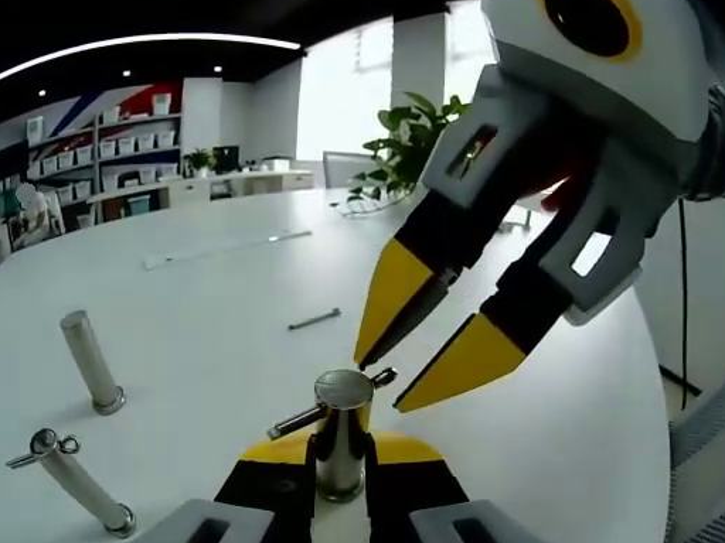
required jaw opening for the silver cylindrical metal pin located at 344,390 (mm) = 17
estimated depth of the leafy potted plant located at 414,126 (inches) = 28
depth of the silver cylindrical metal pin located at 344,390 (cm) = 10
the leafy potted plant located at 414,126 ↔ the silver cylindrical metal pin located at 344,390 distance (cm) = 82
